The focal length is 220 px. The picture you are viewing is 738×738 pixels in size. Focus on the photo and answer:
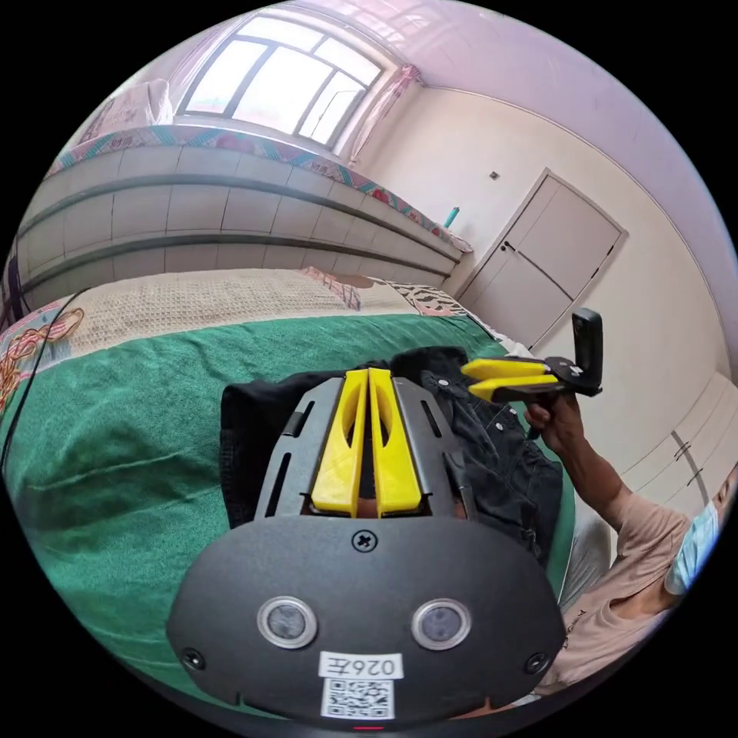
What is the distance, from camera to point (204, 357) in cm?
21.2

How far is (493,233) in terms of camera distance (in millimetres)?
1738

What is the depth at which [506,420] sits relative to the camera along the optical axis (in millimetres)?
444

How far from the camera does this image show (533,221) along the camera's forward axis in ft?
4.711

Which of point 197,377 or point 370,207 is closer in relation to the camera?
point 197,377

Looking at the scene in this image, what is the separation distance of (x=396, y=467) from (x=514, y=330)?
2.482 m

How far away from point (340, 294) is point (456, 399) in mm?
357

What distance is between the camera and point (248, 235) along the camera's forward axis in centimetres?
68.9

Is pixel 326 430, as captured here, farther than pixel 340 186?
No

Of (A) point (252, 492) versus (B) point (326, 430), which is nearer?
(B) point (326, 430)

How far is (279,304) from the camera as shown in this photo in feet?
1.224

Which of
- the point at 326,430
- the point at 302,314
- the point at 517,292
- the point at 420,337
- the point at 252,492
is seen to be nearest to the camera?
the point at 326,430

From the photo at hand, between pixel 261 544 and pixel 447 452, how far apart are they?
0.069m

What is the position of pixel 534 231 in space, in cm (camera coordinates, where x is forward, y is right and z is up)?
(147.1, 161.0, 142.9)

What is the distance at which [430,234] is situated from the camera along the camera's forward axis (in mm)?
1418

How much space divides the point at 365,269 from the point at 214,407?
53.79 inches

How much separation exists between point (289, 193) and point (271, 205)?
0.087 metres

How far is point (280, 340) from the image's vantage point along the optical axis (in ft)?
0.945

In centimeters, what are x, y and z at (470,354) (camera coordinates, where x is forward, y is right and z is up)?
(63.5, 30.9, 7.2)

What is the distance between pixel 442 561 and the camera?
41 mm

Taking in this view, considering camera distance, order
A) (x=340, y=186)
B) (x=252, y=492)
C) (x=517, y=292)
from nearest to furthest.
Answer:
1. (x=252, y=492)
2. (x=340, y=186)
3. (x=517, y=292)

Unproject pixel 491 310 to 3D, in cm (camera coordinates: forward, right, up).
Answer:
(206.5, 129.9, 72.0)

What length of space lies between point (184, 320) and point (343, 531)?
0.363m
